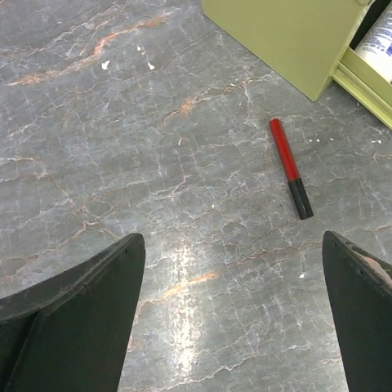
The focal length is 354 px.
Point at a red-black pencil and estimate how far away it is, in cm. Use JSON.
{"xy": [290, 169], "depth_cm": 33.3}
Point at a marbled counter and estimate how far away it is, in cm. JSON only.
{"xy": [48, 163], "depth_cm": 34.8}
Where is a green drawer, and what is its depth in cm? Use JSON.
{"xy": [382, 97], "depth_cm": 30.6}
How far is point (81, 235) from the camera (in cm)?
33.8
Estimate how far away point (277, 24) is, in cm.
28.9
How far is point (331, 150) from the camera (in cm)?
34.7
